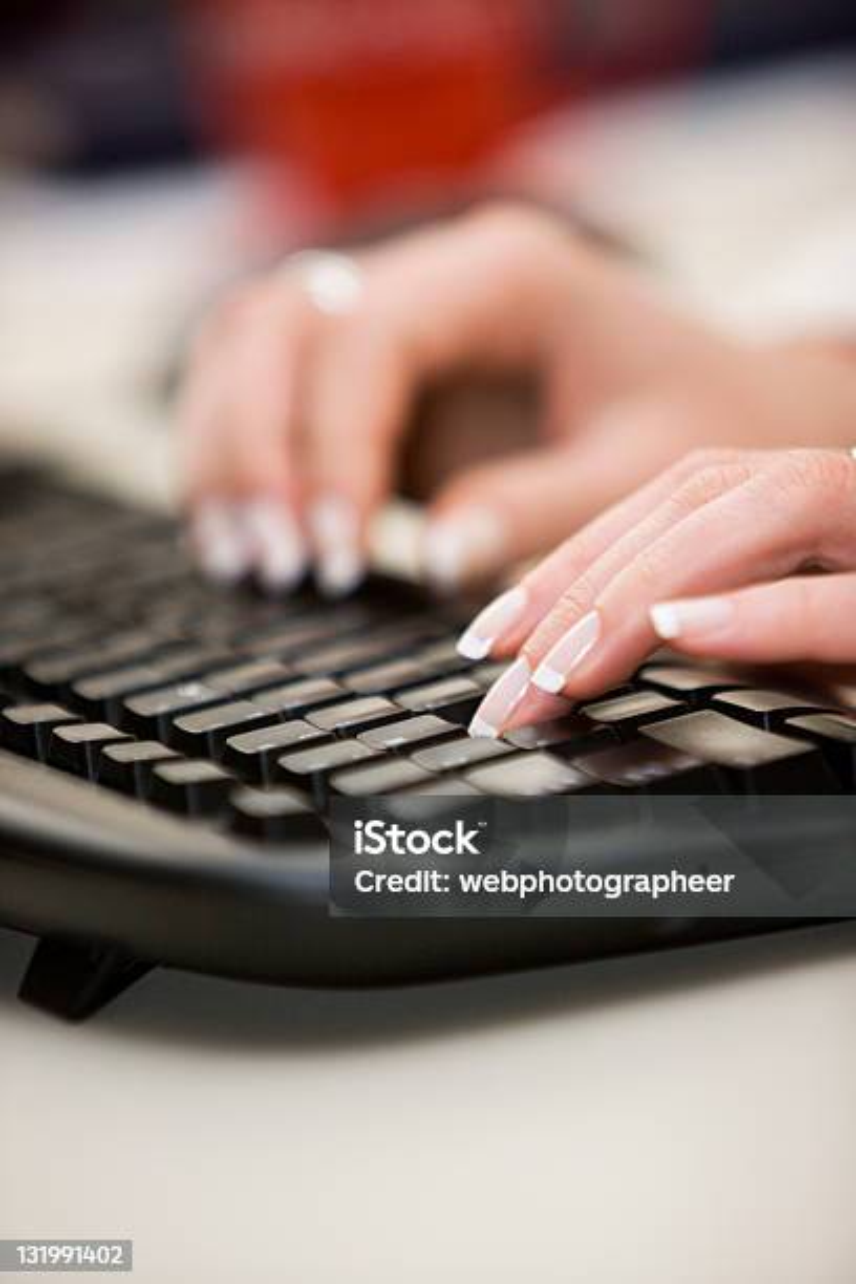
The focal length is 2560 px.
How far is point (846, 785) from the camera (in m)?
0.462
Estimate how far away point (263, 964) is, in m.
0.451
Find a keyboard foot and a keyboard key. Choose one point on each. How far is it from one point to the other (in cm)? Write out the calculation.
Keyboard foot: pixel (78, 978), depth ≈ 46.9 cm
Keyboard key: pixel (745, 754), depth ≈ 46.1 cm
Offset across the image ≈ 12.8 cm
Depth offset = 46.9 − 46.1 = 0.8 cm
Distance = √(offset across the image² + depth offset²) = √(12.8² + 0.8²) = 12.8 cm
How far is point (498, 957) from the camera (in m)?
0.454
